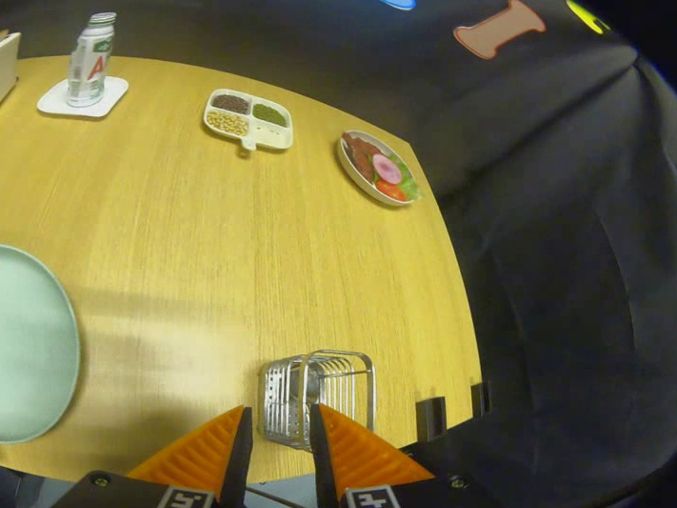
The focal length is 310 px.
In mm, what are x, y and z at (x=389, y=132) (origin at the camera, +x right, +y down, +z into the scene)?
(163, -410, 835)

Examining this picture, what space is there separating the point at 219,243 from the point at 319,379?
21.8cm

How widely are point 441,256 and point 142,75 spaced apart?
2.503ft

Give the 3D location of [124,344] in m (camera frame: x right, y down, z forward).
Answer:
(-0.197, 0.094, 0.222)

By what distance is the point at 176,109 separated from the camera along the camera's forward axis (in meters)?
0.406

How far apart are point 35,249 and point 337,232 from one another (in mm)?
415

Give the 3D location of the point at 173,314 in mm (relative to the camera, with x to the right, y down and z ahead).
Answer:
(-163, 67, 270)

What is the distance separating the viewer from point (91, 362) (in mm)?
192

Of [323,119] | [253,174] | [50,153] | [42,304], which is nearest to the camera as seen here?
[42,304]

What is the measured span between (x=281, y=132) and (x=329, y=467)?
56.3 cm

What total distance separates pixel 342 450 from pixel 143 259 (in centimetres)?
28.6

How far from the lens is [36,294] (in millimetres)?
172

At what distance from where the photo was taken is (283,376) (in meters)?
0.268

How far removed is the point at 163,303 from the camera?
0.267 meters

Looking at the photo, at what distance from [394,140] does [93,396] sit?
92.5 centimetres

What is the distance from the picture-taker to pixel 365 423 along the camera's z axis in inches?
13.35

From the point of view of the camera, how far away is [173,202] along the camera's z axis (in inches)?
12.94

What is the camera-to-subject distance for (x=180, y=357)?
0.826 feet

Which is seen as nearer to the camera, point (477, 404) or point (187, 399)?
point (187, 399)

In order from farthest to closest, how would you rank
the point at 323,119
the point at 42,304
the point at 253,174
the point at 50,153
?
the point at 323,119 → the point at 253,174 → the point at 50,153 → the point at 42,304

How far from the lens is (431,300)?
55.9cm

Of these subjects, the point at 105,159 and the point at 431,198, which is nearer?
the point at 105,159

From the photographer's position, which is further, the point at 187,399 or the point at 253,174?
the point at 253,174
